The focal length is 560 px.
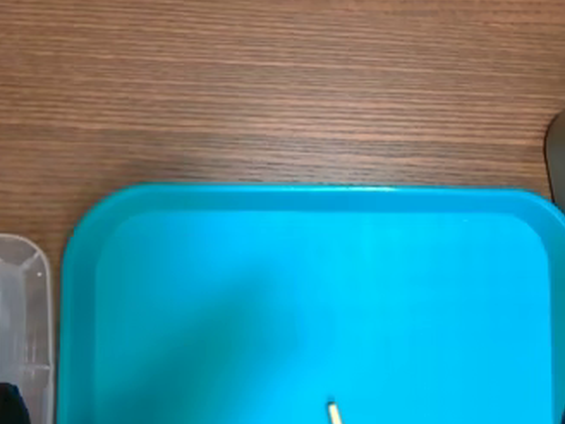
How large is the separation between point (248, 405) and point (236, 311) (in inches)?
2.09

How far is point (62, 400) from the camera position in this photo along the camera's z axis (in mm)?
288

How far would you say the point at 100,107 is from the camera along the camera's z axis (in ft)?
1.041

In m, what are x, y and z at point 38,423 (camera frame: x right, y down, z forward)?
(-0.127, 0.110, 0.291)

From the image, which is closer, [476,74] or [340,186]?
[340,186]

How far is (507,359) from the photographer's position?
33.4 cm

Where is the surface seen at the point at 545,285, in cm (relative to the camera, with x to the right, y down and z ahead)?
(16.3, 4.6, 34.2)

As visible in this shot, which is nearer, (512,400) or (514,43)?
(512,400)

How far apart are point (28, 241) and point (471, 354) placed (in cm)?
26.1

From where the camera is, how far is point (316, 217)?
12.89 inches

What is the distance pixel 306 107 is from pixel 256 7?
2.62 inches

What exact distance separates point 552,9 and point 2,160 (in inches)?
13.82

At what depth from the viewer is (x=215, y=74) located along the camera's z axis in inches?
12.91

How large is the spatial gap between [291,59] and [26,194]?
6.65 inches

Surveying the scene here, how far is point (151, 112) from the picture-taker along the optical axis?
12.64 inches

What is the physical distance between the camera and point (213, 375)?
0.311m

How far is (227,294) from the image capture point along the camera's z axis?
0.316m

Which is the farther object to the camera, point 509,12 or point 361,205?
point 509,12

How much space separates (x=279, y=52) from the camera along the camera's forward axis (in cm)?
33.4

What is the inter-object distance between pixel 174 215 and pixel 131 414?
0.111m

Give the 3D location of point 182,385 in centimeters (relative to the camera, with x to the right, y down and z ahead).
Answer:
(-5.5, 9.6, 30.9)
